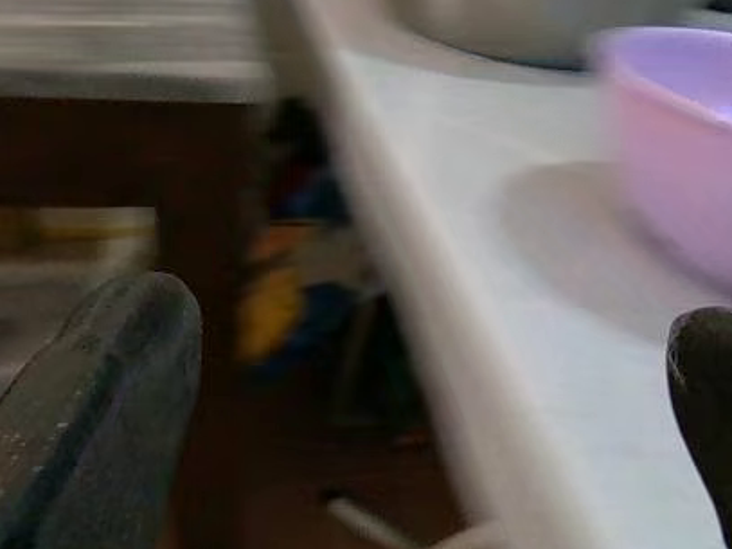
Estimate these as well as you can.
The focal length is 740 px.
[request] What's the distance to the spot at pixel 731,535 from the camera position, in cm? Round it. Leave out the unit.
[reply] 8
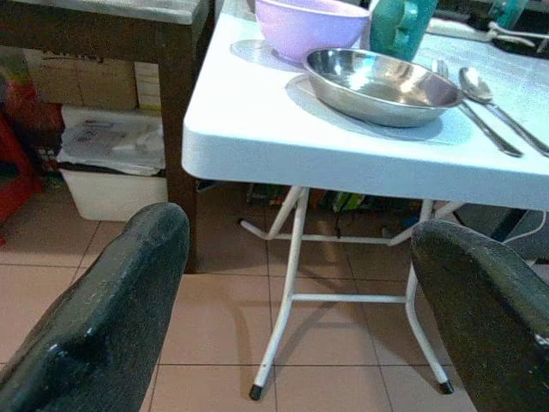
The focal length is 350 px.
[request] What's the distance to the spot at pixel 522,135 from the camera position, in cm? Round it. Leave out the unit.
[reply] 36
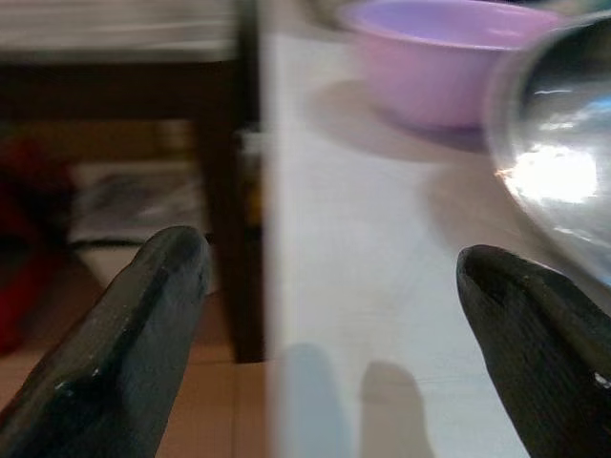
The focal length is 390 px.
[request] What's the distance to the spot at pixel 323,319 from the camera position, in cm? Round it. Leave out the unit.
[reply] 14
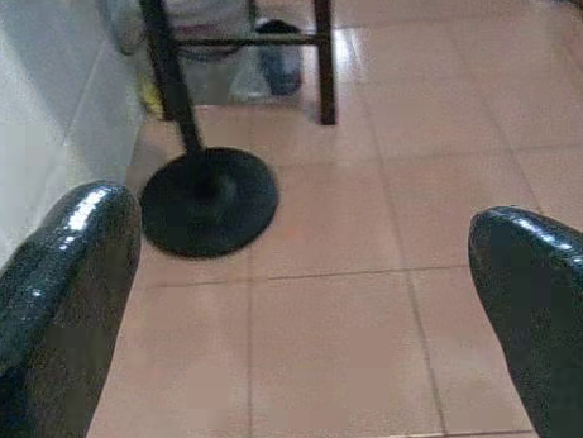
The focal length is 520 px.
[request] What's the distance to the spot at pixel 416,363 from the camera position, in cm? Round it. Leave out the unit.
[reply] 83
